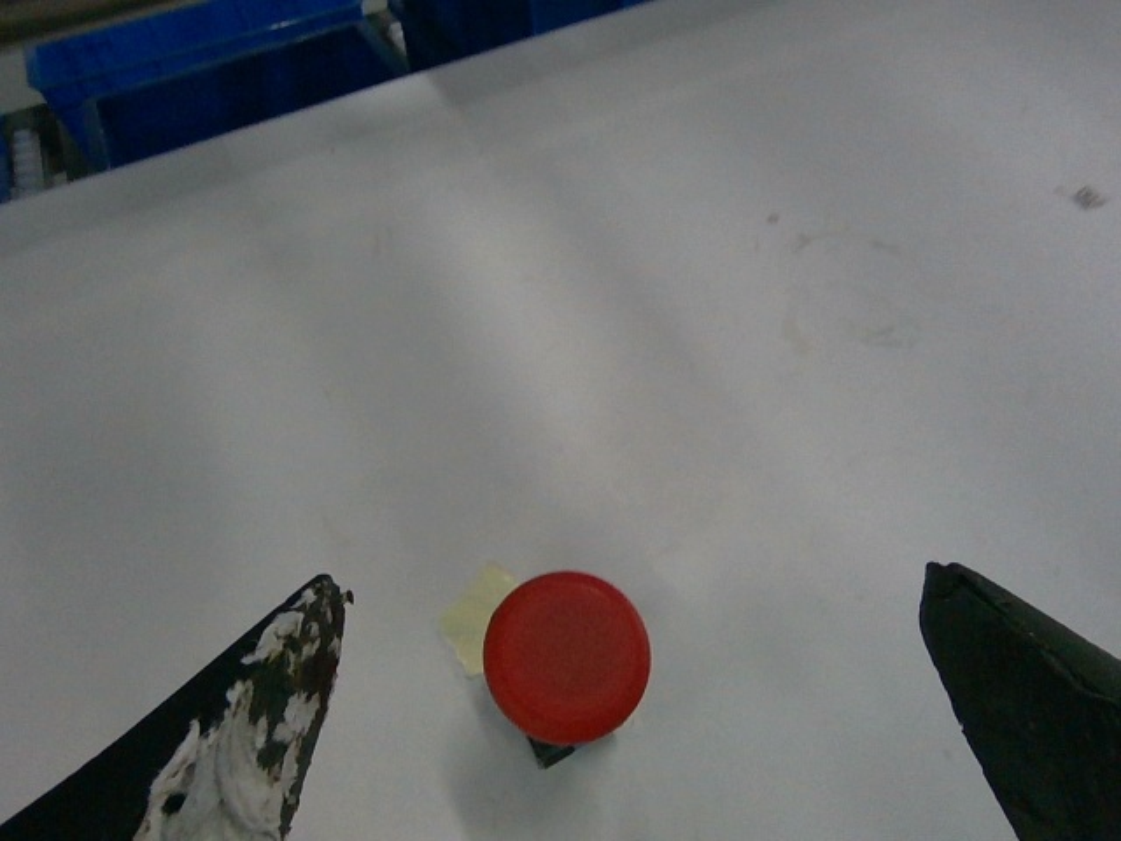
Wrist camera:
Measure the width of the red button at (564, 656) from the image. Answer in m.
0.037 m
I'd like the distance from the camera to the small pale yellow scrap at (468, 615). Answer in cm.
23.1 cm
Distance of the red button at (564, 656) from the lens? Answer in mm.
157 mm
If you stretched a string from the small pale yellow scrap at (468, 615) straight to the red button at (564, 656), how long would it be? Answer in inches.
3.2 in
